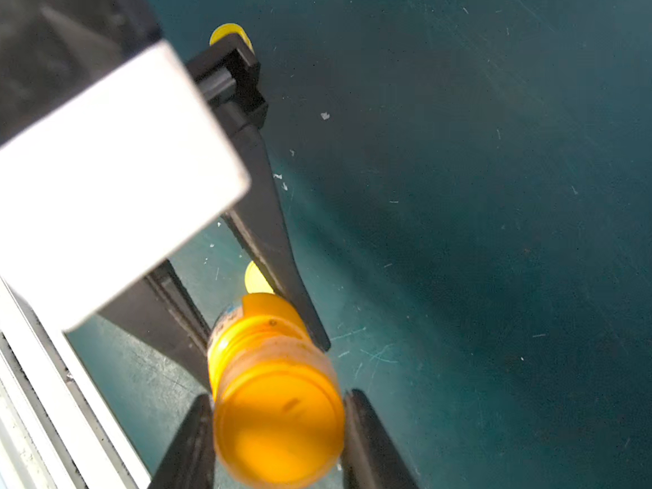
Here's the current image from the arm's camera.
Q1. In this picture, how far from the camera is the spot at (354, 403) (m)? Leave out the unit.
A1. 0.094

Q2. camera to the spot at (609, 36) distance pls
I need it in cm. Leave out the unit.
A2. 30.7

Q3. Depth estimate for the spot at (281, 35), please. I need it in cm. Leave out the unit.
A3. 31.4

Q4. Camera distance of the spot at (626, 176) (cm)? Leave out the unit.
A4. 29.2

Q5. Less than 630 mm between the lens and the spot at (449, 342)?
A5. Yes.

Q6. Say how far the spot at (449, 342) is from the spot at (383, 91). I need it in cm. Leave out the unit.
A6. 18.0

